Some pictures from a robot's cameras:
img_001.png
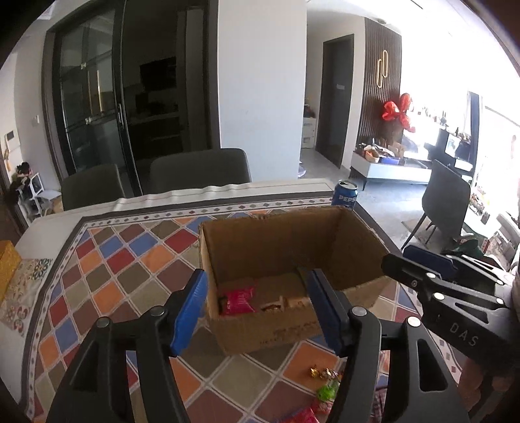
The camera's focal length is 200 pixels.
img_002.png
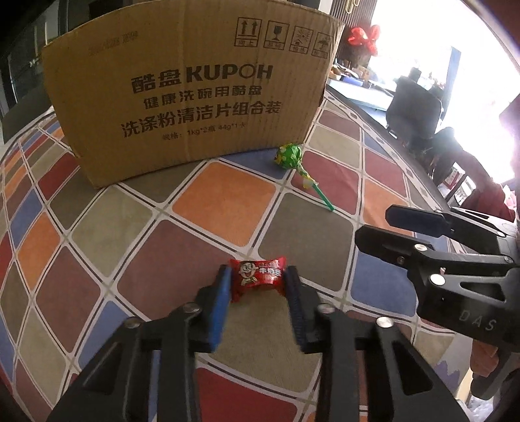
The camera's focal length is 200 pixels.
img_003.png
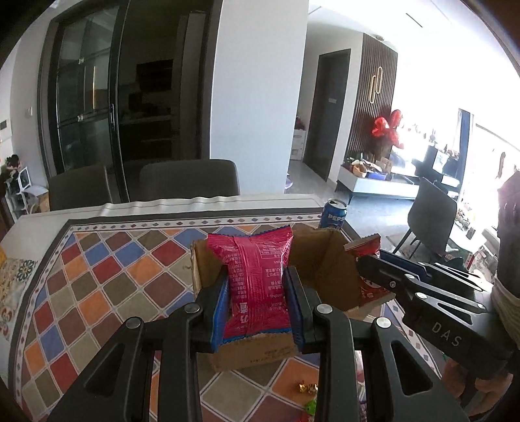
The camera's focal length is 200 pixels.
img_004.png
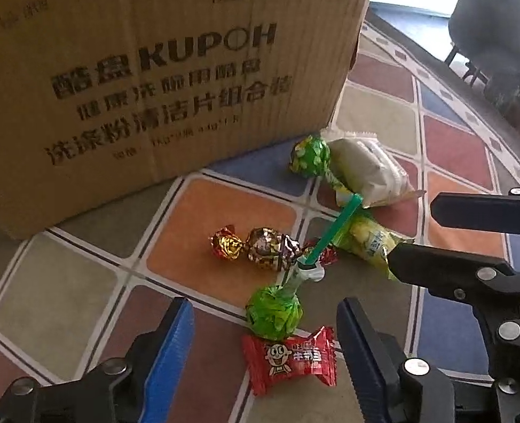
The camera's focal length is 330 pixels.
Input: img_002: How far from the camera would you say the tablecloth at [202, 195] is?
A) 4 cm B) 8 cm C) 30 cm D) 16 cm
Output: D)
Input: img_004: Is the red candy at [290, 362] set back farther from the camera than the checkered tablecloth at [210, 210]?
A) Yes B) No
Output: B)
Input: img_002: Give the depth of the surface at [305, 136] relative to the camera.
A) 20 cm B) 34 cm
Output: A)
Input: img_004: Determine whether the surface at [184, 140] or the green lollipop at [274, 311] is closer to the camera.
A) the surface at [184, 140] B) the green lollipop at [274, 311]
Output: B)
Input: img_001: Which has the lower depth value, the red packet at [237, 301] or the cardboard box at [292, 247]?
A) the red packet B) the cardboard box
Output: A)
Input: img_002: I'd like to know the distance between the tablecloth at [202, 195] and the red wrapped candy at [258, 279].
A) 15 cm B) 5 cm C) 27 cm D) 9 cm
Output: D)
